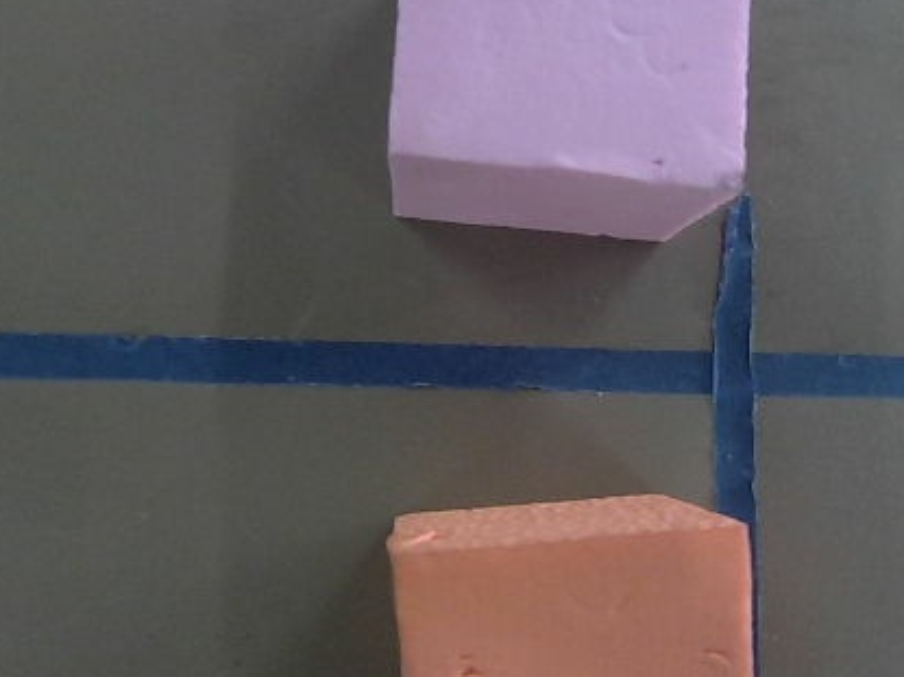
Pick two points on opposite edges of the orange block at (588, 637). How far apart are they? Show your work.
Actual span ≈ 5.6 cm
Edge pixels: (402, 647), (750, 630)
Span in the image = sqrt((750 - 402)^2 + (647 - 630)^2) = 348 px
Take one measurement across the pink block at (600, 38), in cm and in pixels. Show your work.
Actual span ≈ 6.1 cm
Edge pixels: (398, 22), (746, 51)
Span in the image = sqrt((746 - 398)^2 + (51 - 22)^2) = 349 px
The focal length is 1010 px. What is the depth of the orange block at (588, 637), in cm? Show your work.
Distance from the camera = focal length * actual span / span in the image = 1010 * 5.6 / 348 = 16.3 cm
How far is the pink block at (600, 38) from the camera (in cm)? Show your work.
Distance from the camera = focal length * actual span / span in the image = 1010 * 6.1 / 349 = 17.7 cm
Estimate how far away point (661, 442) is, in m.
0.226
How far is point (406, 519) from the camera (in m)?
0.207
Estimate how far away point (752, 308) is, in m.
0.234
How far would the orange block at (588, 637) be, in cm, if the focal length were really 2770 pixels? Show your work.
Distance from the camera = focal length * actual span / span in the image = 2770 * 5.6 / 348 = 44.6 cm
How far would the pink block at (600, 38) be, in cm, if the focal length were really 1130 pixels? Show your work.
Distance from the camera = focal length * actual span / span in the image = 1130 * 6.1 / 349 = 19.8 cm
